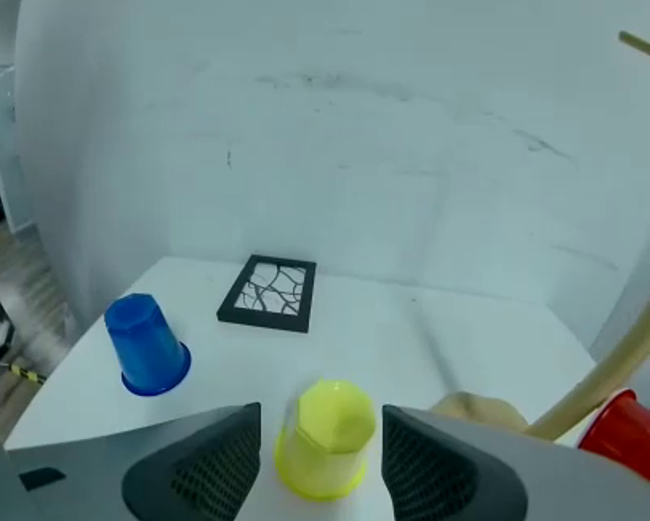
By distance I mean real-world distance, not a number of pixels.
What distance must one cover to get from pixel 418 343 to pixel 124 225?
540 mm

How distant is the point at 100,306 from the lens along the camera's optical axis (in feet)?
1.559

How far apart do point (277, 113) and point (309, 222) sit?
0.538 ft

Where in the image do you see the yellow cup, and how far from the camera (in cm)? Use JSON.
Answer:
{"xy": [325, 438], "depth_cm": 10.9}

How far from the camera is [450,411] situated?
19.5 cm

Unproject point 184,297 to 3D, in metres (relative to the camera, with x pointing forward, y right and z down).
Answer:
(0.309, -0.197, 0.048)

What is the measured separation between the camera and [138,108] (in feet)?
0.973

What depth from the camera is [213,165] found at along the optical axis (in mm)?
342

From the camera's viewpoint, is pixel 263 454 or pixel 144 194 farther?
pixel 144 194

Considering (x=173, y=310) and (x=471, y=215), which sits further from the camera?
(x=471, y=215)

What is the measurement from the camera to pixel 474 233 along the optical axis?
1.228 ft

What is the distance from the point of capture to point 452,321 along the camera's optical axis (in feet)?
1.126

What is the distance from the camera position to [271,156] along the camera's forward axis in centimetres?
33.7

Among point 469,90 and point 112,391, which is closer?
point 112,391

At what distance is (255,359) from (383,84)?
37.8 centimetres

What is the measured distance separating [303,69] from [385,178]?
18.7 cm

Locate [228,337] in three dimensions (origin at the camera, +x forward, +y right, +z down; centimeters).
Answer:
(25.9, -11.3, 8.7)

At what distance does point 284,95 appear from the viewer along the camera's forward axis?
0.301 m
